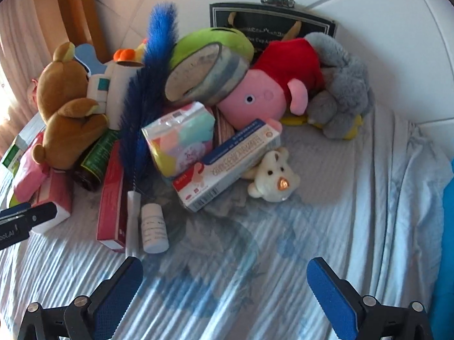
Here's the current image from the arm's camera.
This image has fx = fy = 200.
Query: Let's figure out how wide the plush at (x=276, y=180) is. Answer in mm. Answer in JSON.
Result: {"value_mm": 53}
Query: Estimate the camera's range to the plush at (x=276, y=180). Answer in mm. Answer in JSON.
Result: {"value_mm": 202}
